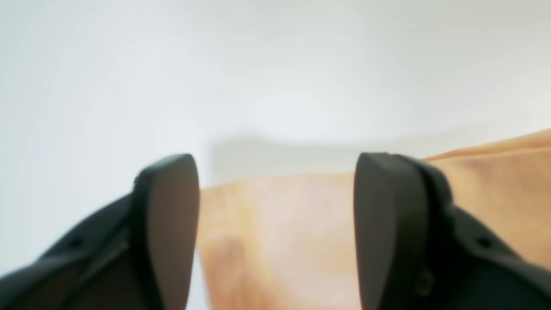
**Question:** Give me the range from the camera to the point at (107, 172). Roughly is fine. Spell it out.
**Answer:** One hundred ninety-six millimetres.

**Question:** Checking: how far is the point at (424, 238) from my camera right now? Roughly is fine. Spell it out.
**Answer:** Seventy-six millimetres.

**Question:** What distance is the point at (491, 108) from the camera at? Roughly is fine. Spell it out.
**Answer:** One hundred seventy-four millimetres.

